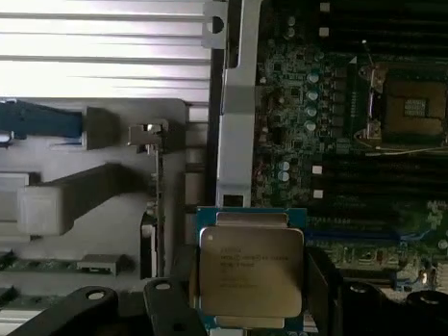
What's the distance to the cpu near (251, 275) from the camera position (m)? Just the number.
0.141
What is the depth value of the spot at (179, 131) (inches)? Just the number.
13.9
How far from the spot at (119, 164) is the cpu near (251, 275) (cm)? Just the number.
24.3
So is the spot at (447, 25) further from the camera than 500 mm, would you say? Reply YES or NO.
NO.
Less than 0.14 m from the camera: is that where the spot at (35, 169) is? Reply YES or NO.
NO.
